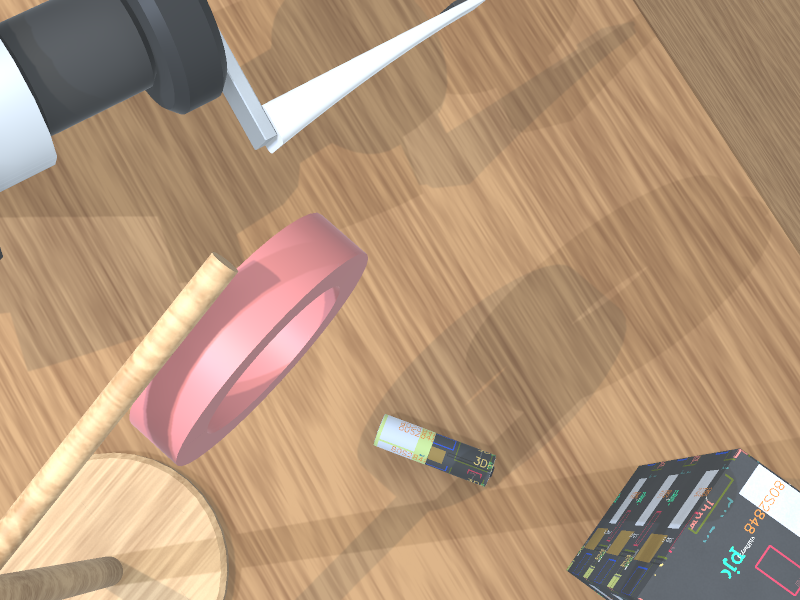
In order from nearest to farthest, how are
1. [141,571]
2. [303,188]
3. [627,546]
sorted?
[627,546], [141,571], [303,188]

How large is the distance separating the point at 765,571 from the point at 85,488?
37.4cm

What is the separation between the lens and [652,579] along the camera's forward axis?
0.493m

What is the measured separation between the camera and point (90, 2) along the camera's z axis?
0.520 metres

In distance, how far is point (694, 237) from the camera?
739 millimetres

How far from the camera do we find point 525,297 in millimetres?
734

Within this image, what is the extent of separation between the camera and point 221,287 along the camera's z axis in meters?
0.437

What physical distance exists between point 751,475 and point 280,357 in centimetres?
19.5

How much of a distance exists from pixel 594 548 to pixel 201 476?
0.714 feet

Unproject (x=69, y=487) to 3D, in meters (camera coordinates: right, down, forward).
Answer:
(-0.179, 0.101, 0.704)

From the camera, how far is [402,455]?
0.709 meters

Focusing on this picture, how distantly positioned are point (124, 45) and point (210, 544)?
29.4cm

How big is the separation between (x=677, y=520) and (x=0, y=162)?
0.301 m

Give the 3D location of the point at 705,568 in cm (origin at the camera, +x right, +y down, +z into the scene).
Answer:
(11.6, 10.2, 49.4)

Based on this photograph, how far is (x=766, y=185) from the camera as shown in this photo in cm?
154.4

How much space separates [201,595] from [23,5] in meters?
0.356

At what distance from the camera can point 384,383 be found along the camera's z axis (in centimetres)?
72.6

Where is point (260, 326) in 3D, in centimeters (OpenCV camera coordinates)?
(-4.9, 0.9, 45.3)

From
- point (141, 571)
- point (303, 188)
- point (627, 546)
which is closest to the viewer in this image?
point (627, 546)

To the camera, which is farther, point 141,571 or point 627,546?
point 141,571

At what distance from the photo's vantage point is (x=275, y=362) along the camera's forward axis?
1.785 feet

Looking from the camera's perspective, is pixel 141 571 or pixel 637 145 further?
pixel 637 145
